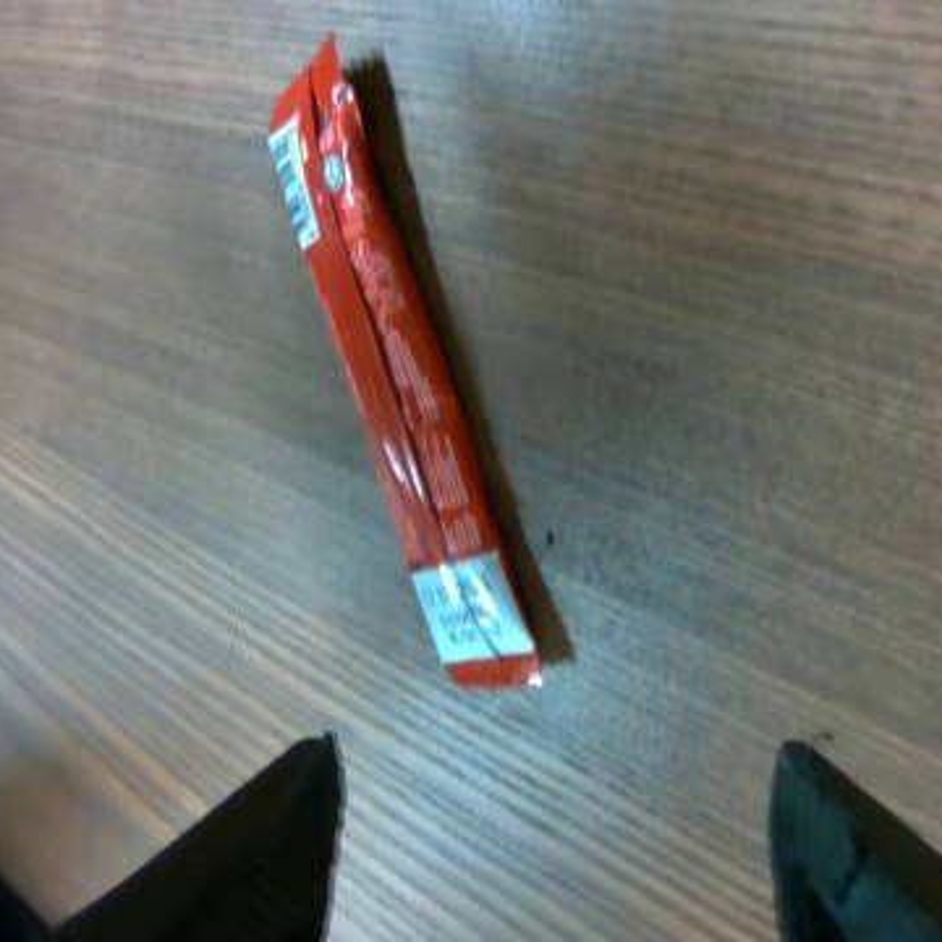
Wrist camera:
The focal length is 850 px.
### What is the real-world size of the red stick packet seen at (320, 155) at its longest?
Around 0.154 metres

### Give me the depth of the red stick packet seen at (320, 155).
Around 0.200 metres

